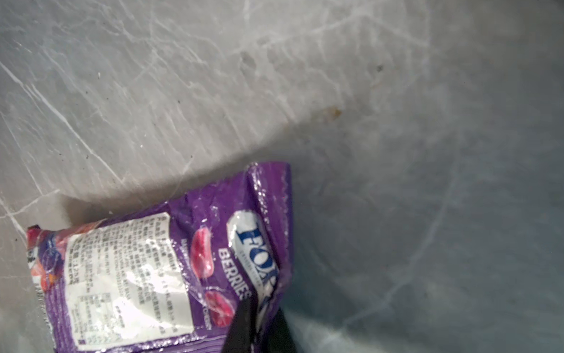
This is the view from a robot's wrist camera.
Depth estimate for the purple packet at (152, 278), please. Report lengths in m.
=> 0.092 m
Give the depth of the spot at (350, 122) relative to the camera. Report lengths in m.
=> 0.086 m
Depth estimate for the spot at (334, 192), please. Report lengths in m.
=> 0.092 m
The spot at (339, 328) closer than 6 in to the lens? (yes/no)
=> yes
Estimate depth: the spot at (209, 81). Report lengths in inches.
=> 3.9 in
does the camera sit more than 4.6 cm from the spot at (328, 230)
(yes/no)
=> yes
